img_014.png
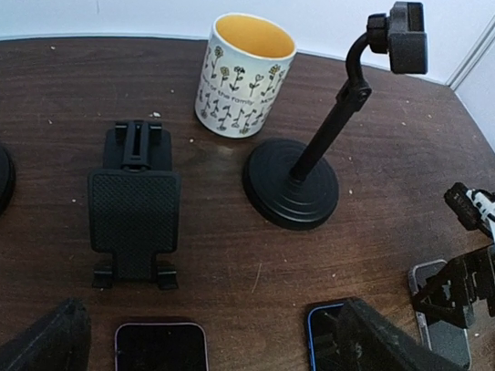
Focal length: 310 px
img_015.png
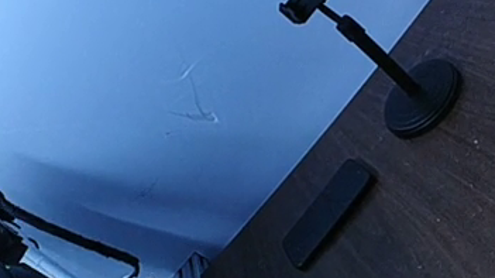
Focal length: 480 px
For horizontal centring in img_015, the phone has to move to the left.
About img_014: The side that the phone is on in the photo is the left.
